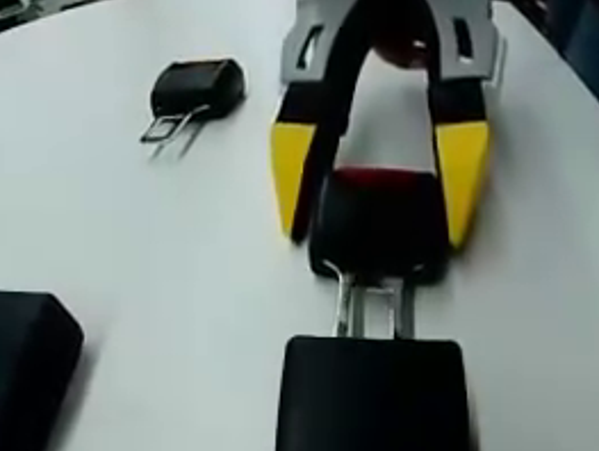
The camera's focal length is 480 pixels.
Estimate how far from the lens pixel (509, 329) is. 15.7 cm
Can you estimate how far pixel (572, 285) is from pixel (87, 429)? 18.9 cm
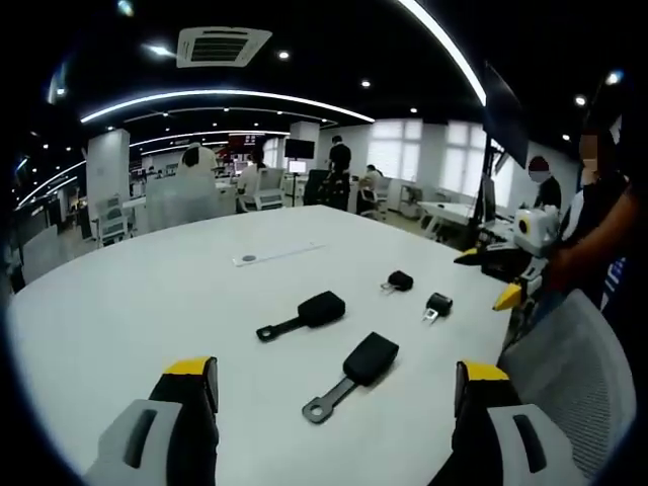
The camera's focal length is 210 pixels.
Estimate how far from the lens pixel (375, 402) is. 22.3 cm
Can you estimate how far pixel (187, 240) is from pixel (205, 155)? 206.2 cm
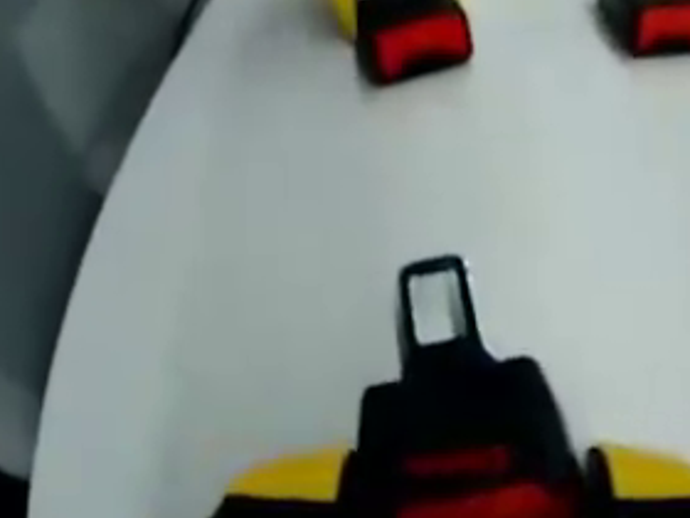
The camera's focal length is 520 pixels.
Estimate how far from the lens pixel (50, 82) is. 26.8 cm
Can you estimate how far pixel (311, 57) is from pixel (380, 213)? 13.7 cm
